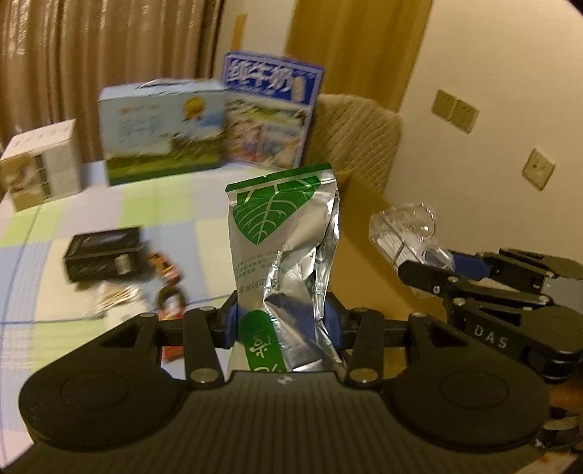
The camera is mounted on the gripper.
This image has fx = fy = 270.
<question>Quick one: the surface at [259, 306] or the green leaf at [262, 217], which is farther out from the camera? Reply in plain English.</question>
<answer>The green leaf at [262, 217] sits farther back.</answer>
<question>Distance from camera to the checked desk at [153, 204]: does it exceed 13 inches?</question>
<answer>yes</answer>
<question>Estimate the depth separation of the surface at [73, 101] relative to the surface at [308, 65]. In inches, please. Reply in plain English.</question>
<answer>The surface at [73, 101] sits 16.8 inches further back.</answer>
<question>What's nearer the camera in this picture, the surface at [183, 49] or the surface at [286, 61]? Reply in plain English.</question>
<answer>The surface at [286, 61] is nearer the lens.</answer>
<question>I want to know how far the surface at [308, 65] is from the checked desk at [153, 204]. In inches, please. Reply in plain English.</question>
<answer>17.4 inches or so.</answer>
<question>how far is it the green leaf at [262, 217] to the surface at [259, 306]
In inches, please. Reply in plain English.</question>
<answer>Close to 1.8 inches.</answer>
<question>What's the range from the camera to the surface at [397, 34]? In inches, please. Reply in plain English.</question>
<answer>Somewhere near 26.0 inches.</answer>
